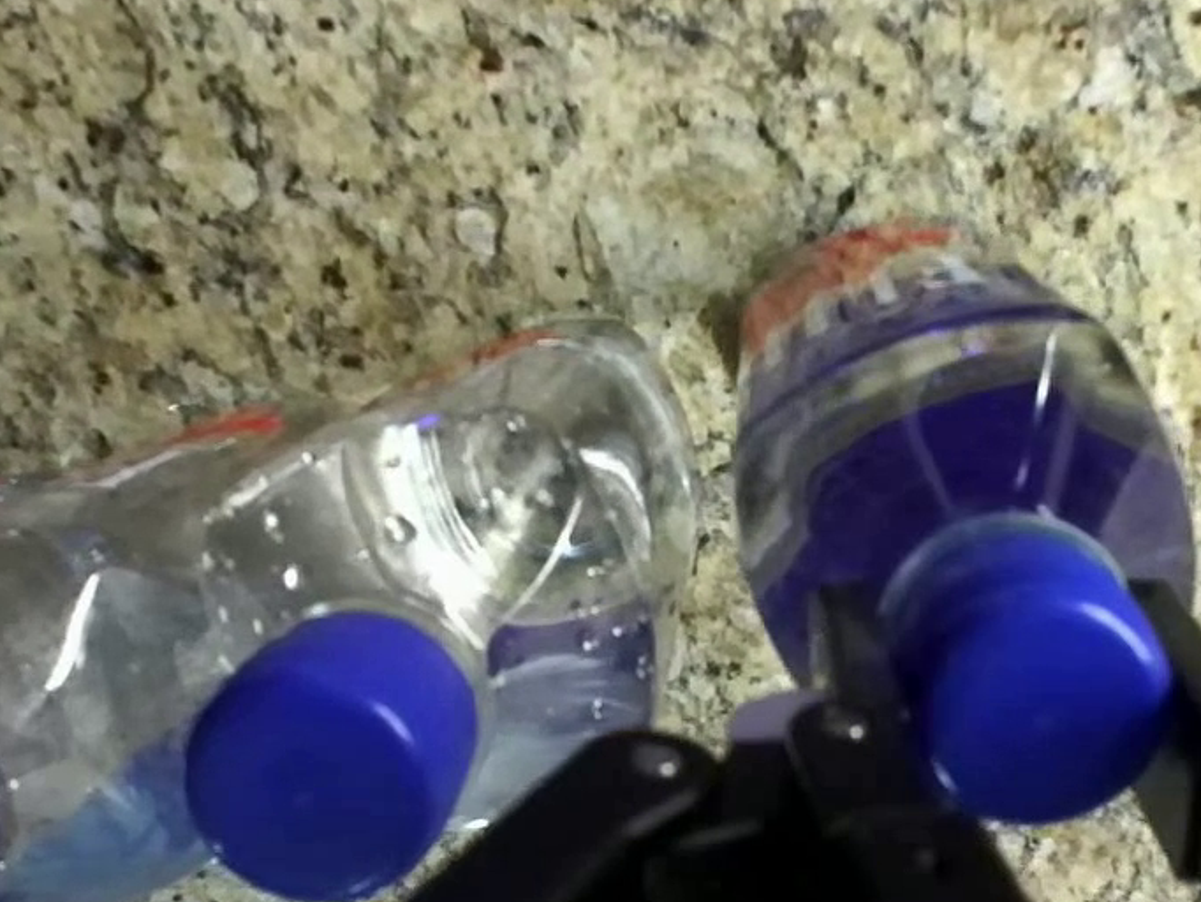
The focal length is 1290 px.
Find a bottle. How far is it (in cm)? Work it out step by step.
Position in the image: (955, 465)
Opposite edges: (738, 523), (1189, 523)
Size in pixels = 1189 - 738 = 451 px
True size ≈ 6.7 cm
Distance = focal length * true size / size in pixels = 1290 * 6.7 / 451 = 19.2 cm
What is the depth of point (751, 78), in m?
0.292
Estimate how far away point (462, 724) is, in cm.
15.6
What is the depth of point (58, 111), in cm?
29.6
